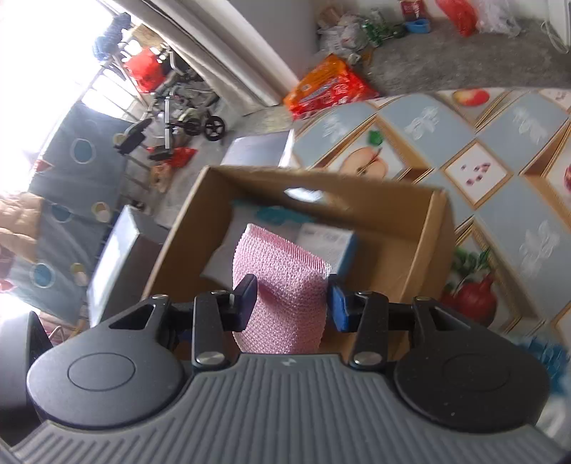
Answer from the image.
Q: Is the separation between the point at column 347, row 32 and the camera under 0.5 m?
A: no
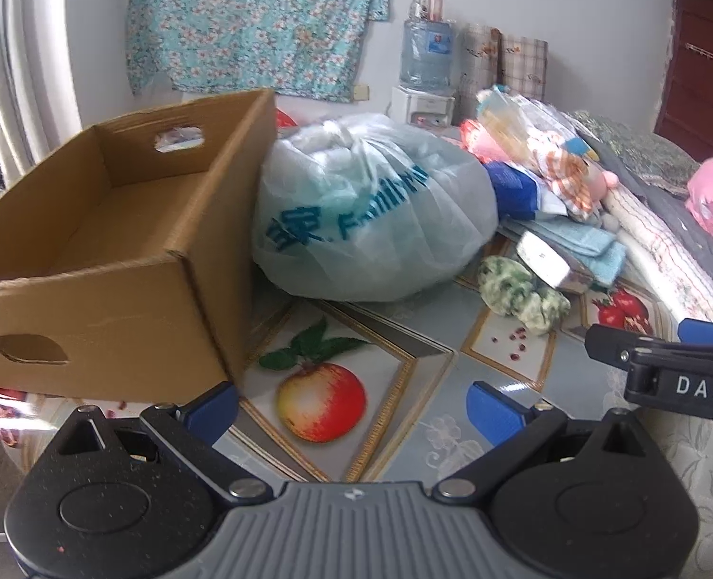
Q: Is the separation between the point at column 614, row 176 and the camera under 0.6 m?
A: yes
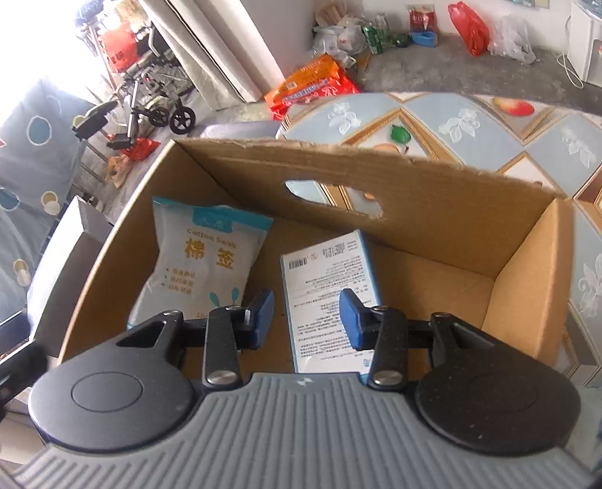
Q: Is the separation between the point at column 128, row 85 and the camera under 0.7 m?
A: no
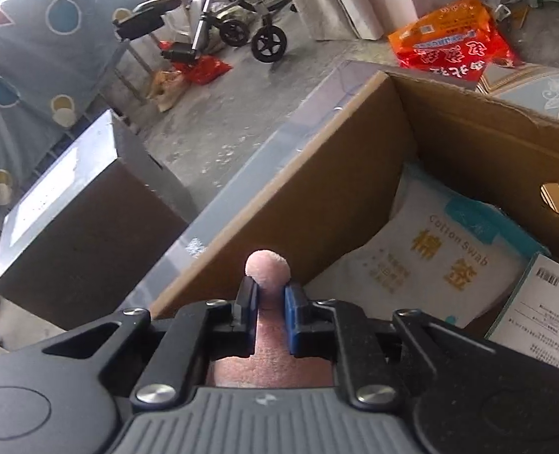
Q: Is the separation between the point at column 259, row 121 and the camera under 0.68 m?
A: no
